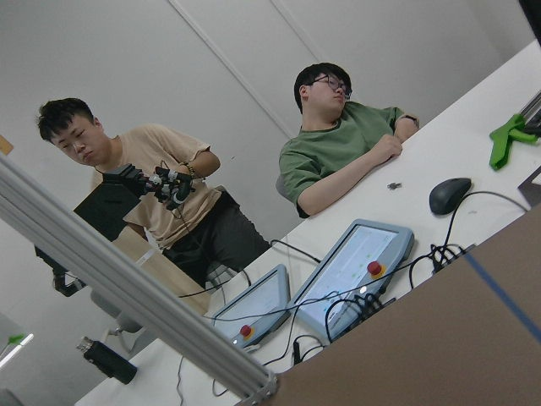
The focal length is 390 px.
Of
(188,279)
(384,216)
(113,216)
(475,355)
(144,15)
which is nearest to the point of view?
(475,355)

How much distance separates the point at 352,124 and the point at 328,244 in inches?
22.23

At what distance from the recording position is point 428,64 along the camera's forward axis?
2.30 m

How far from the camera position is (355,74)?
7.531ft

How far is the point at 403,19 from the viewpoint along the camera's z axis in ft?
7.21

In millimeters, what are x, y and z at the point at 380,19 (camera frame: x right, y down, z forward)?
(614, -1022, 2195)

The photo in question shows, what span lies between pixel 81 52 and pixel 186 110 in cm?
64.3

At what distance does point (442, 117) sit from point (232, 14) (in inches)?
57.49

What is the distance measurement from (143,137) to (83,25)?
0.98 meters

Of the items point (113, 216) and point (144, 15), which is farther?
point (144, 15)

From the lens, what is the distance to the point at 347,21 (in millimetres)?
2191

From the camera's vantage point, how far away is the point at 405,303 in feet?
1.95

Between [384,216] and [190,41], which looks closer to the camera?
[384,216]

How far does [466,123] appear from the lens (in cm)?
104.1

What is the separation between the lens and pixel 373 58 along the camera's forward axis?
226.9 centimetres

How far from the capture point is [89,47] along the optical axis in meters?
2.18

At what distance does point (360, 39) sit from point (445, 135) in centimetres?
137.5

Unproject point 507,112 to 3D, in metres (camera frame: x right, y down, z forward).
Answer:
(0.573, -0.217, 0.947)

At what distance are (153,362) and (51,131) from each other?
0.95m

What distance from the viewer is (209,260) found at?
169.6cm

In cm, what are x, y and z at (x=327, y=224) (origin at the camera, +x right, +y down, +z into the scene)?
(16.9, 6.9, 117.9)

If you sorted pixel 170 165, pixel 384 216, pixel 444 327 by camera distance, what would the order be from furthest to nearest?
pixel 170 165 > pixel 384 216 > pixel 444 327
